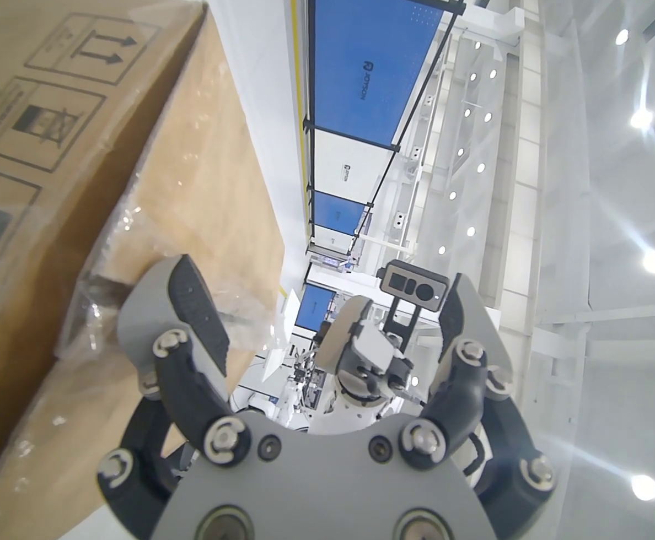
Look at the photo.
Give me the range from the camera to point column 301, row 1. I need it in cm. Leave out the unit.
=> 185.7
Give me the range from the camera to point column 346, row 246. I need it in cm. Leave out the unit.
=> 627.9
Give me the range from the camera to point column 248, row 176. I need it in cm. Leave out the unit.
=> 18.3
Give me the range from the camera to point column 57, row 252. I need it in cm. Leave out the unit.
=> 7.5
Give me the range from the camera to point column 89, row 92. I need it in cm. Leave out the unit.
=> 8.3
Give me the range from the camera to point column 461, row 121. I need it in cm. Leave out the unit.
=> 708.6
